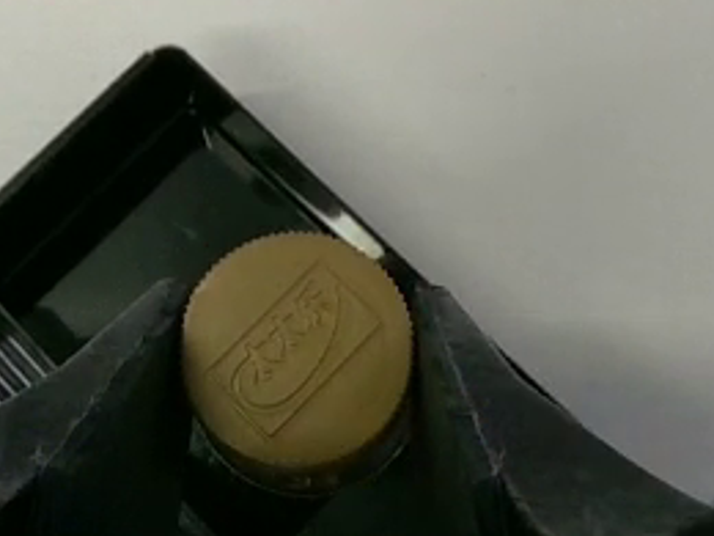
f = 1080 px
**Question:** Does the tan cap located at column 297, row 325 stretch wider than 5.9 centimetres? True or false?
**Answer:** false

**Question:** Camera distance of the tan cap located at column 297, row 325? Roughly is fine. Spell it out.
**Answer:** twelve centimetres

